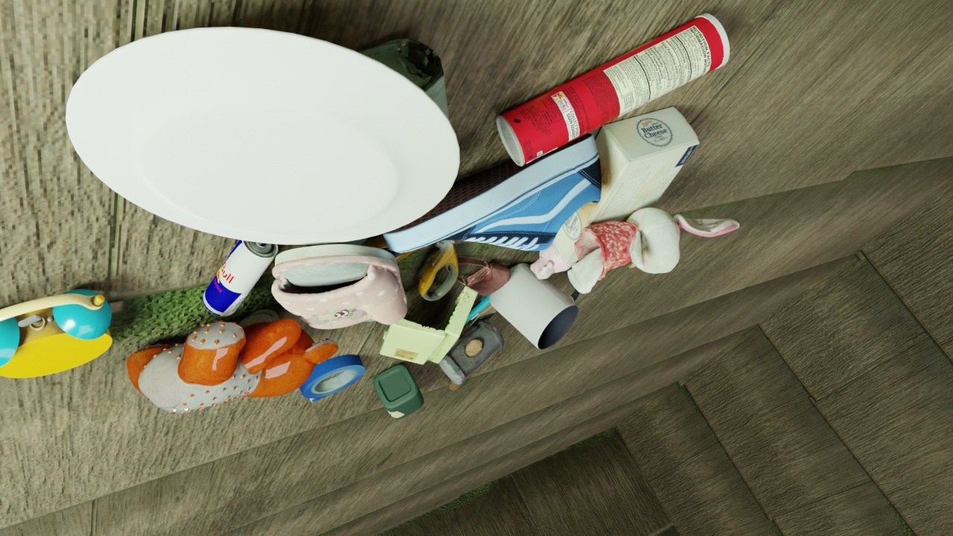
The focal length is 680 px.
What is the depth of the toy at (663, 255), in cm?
81.0
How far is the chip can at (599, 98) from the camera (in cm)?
62.6
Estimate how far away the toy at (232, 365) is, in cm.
67.2
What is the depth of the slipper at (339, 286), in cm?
67.6
